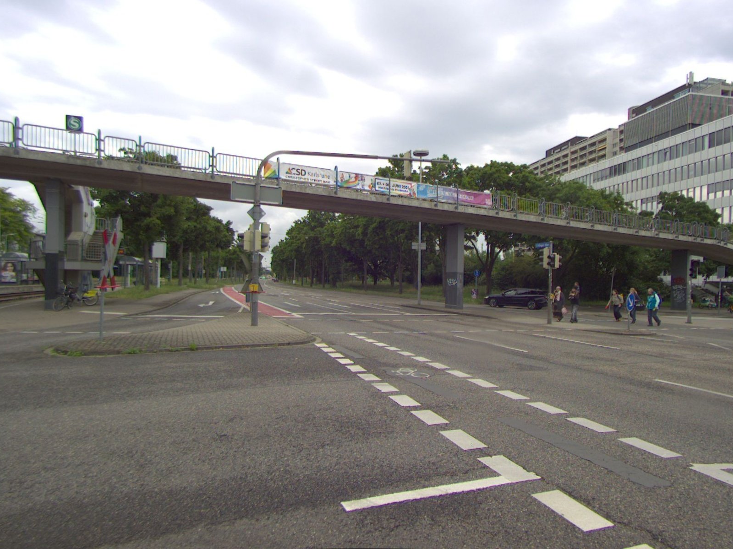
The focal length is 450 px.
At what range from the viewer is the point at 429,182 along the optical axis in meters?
24.1

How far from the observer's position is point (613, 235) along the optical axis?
104 feet

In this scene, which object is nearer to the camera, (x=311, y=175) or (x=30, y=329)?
(x=30, y=329)

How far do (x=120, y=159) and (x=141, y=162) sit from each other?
77cm

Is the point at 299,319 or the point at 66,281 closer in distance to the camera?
the point at 299,319

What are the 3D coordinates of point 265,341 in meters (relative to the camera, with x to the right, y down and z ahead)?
(-1.97, 1.25, 8.77)

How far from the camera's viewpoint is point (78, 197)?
23.2m

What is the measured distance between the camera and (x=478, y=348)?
893 cm

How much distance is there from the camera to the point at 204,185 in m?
20.5

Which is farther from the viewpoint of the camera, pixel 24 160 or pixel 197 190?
pixel 197 190

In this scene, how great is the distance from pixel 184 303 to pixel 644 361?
56.7 feet

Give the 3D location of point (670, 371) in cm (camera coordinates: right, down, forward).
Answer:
(480, 148, 712)

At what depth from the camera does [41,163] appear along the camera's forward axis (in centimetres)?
1797

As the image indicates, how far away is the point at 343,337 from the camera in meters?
9.70

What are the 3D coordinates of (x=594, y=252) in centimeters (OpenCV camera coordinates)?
(2030, -188, 4016)

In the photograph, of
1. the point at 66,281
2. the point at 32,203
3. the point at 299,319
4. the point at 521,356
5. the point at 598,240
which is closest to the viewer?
the point at 521,356

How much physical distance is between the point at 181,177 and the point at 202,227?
28.8 m

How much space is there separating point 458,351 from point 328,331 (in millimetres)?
3559

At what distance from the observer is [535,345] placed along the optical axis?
975cm

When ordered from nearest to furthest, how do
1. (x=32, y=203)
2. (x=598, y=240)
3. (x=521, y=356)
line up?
(x=521, y=356)
(x=598, y=240)
(x=32, y=203)

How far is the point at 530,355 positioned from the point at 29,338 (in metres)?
9.39

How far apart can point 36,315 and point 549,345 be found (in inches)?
565

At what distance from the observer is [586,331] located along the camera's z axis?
13.3 m
